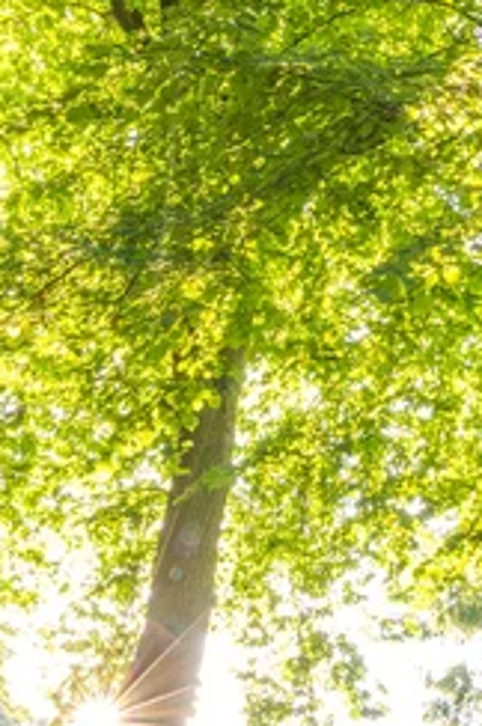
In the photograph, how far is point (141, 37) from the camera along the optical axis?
6.79 meters

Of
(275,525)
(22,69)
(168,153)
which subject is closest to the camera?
(168,153)

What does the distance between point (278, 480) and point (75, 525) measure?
3.38 meters

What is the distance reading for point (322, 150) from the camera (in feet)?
17.2

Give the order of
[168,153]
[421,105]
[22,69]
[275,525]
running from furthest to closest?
[22,69] > [275,525] > [168,153] > [421,105]

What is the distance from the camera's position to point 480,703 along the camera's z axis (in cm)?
1891

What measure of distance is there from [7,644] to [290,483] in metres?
5.19

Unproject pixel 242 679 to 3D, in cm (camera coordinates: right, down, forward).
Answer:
(3, 265, 1035)

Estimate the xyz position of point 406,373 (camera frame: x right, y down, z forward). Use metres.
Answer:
(1.13, 0.07, 8.13)

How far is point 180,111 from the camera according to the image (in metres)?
5.77

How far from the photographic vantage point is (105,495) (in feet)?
33.6

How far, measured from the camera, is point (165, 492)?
9.39m

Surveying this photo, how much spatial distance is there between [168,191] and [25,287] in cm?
82

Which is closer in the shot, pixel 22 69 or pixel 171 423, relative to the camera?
pixel 171 423

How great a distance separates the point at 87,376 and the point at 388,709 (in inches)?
200

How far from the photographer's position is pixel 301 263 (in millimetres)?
6506

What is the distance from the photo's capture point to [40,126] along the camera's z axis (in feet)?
22.5

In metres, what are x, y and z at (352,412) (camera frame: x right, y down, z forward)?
(0.69, 0.30, 7.40)

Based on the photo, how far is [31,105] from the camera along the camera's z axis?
251 inches

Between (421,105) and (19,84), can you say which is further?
(19,84)

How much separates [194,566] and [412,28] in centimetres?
484

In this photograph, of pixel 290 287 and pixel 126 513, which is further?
pixel 126 513

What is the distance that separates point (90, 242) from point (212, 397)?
3.28ft
